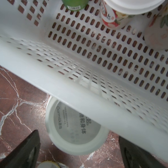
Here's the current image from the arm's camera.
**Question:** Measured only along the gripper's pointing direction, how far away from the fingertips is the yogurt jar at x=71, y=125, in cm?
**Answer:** 1.2

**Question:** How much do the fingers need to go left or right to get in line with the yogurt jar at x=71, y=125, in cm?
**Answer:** 0.9 left

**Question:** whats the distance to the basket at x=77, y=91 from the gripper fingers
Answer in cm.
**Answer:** 5.2

